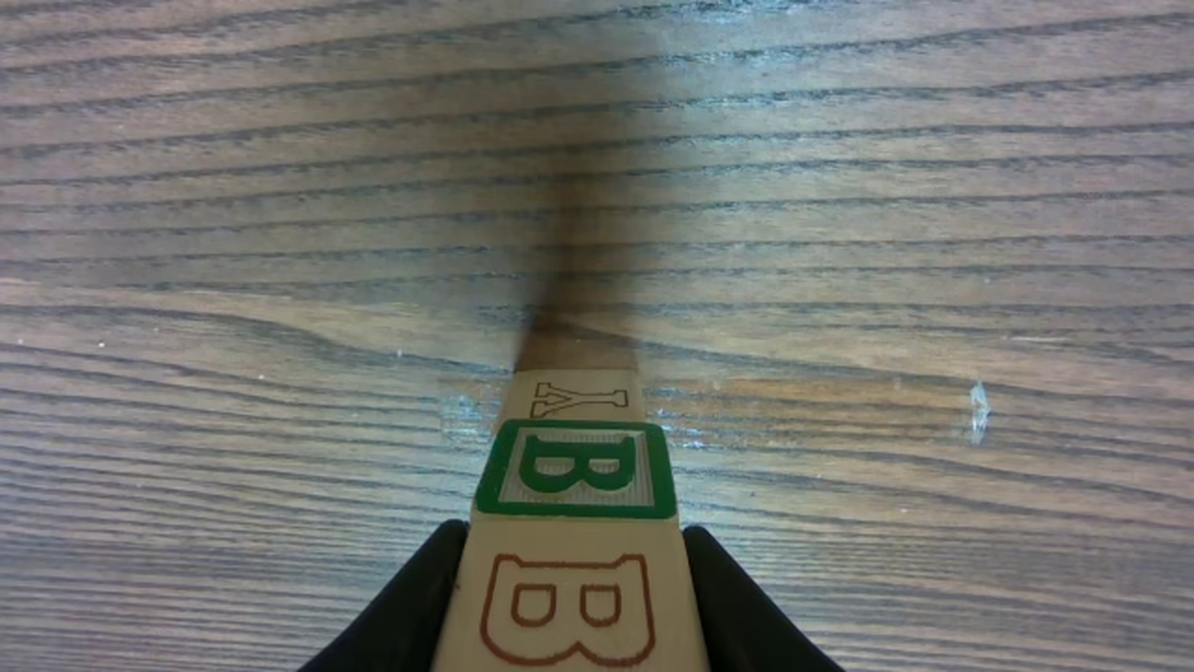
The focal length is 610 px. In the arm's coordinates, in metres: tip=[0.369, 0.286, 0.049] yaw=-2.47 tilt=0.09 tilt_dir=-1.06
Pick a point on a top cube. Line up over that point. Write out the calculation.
Top cube: pixel (558, 616)
Spot straight below the gripper: (589, 405)
Error right in the image: about -0.004 m
Error up in the image: about 0.011 m (as if seen from straight overhead; perspective puts the point's pixel below the landing spot)
Image right, in the arm's axes = (cos(yaw), sin(yaw)) = (cos(-2.47), sin(-2.47)) = (-0.783, -0.622)
Image up, in the arm's axes = (-sin(yaw), cos(yaw)) = (0.622, -0.783)
Move = error right * image right + error up * image up = -0.004 * (-0.783, -0.622) + 0.011 * (0.622, -0.783) = (0.010, -0.006) m
New position = tip + move = (0.369, 0.286) + (0.010, -0.006) = (0.379, 0.280) m
Distance to move = sqrt(0.010^2 + (-0.006)^2) = 0.012 m
Lined up before the move (within 0.02 m)? 0.012 < 0.02, so yes
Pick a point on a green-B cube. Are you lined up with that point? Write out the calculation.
Green-B cube: pixel (573, 473)
Spot straight below the gripper: (589, 405)
Error right in the image: about -0.003 m
Error up in the image: about 0.012 m (as if seen from straight overhead; perspective puts the point's pixel below the landing spot)
Image right, in the arm's axes = (cos(yaw), sin(yaw)) = (cos(-2.47), sin(-2.47)) = (-0.783, -0.622)
Image up, in the arm's axes = (-sin(yaw), cos(yaw)) = (0.622, -0.783)
Move = error right * image right + error up * image up = -0.003 * (-0.783, -0.622) + 0.012 * (0.622, -0.783) = (0.010, -0.008) m
New position = tip + move = (0.369, 0.286) + (0.010, -0.008) = (0.379, 0.278) m
Distance to move = sqrt(0.010^2 + (-0.008)^2) = 0.013 m
Lined up (within 0.02 m)? 0.013 < 0.02, so yes
